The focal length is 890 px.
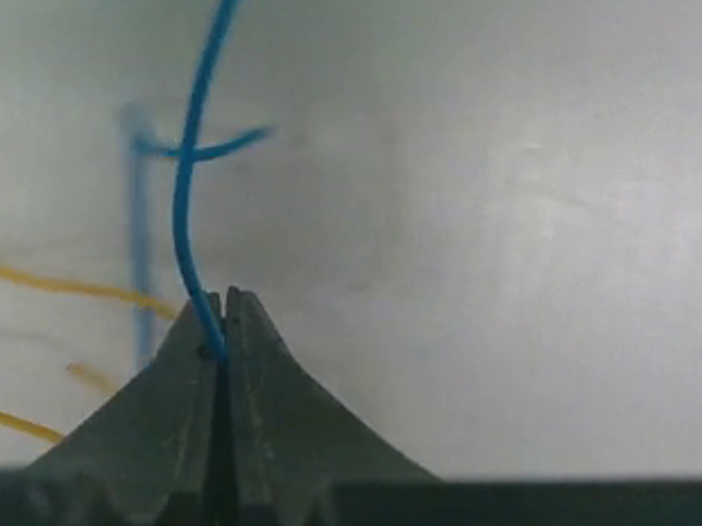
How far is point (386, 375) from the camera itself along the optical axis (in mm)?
171

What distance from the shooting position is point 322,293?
16.9 centimetres

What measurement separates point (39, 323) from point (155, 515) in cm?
14.0

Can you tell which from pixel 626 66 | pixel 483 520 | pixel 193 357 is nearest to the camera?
pixel 483 520

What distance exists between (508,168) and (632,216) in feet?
0.08

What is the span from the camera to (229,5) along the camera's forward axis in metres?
0.16

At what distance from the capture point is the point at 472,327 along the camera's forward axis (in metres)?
0.17

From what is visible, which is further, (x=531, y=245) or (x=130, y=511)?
(x=531, y=245)

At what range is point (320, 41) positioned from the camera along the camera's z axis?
16.2 centimetres

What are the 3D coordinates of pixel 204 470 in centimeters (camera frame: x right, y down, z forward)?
(-1.3, 1.8, 7.8)

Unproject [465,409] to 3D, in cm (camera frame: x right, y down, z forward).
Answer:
(2.1, 2.7, 17.2)

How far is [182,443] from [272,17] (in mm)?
100

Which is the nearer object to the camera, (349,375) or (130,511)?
(130,511)

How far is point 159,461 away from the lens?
0.08 meters

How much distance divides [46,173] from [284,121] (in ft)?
0.16

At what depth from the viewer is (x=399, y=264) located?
168 millimetres

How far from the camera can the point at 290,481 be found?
7.4cm

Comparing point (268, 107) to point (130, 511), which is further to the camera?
point (268, 107)

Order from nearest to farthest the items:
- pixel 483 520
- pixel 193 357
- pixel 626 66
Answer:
pixel 483 520 → pixel 193 357 → pixel 626 66

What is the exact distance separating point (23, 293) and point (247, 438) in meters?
0.10

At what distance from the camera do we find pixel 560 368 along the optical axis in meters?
0.17

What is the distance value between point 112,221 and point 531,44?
0.278ft

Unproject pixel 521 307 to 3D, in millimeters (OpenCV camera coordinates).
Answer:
(31, 8, 169)
